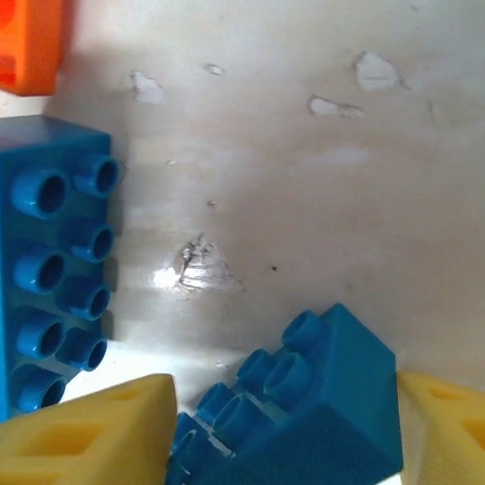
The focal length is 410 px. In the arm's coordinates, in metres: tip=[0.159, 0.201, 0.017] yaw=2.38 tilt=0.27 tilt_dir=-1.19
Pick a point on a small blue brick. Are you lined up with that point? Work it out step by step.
Small blue brick: at (312, 375)
Spot straight below the gripper: (283, 393)
Offset right in the image: about 0.008 m
Offset up in the image: about 0.013 m
Image right, in the arm's axes = (cos(yaw), sin(yaw)) = (cos(2.38), sin(2.38)) = (-0.724, 0.690)
Image up, in the arm's axes = (-sin(yaw), cos(yaw)) = (-0.690, -0.724)
Move = offset right * image right + offset up * image up = 0.008 * (-0.724, 0.690) + 0.013 * (-0.690, -0.724) = (-0.015, -0.004) m
Goal = tip + move = (0.159, 0.201) + (-0.015, -0.004) = (0.144, 0.197) m
Length of the move = sqrt((-0.015)^2 + (-0.004)^2) = 0.016 m
Lined up (within 0.02 m)? 0.016 < 0.02, so yes
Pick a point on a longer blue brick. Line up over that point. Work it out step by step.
Longer blue brick: at (39, 276)
Spot straight below the gripper: (283, 393)
Offset right in the image: about -0.044 m
Offset up in the image: about 0.031 m
Image right, in the arm's axes = (cos(yaw), sin(yaw)) = (cos(2.38), sin(2.38)) = (-0.724, 0.690)
Image up, in the arm's axes = (-sin(yaw), cos(yaw)) = (-0.690, -0.724)
Move = offset right * image right + offset up * image up = -0.044 * (-0.724, 0.690) + 0.031 * (-0.690, -0.724) = (0.010, -0.053) m
Goal = tip + move = (0.159, 0.201) + (0.010, -0.053) = (0.169, 0.148) m
Length of the move = sqrt(0.010^2 + (-0.053)^2) = 0.054 m
Lined up to begin with (within 0.02 m)? 0.054 >= 0.02, so no
